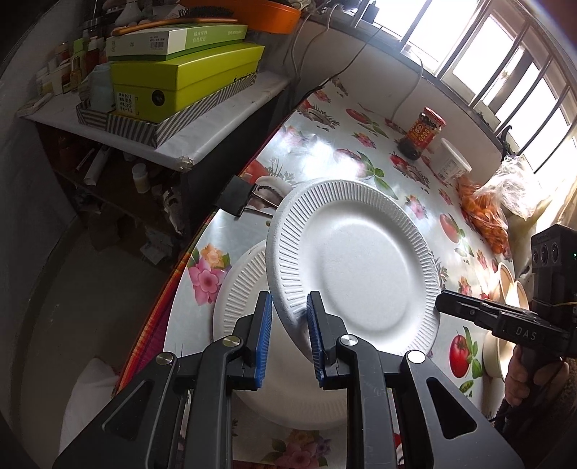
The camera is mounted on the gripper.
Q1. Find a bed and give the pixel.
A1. not in the image

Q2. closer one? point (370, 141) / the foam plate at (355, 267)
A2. foam plate at (355, 267)

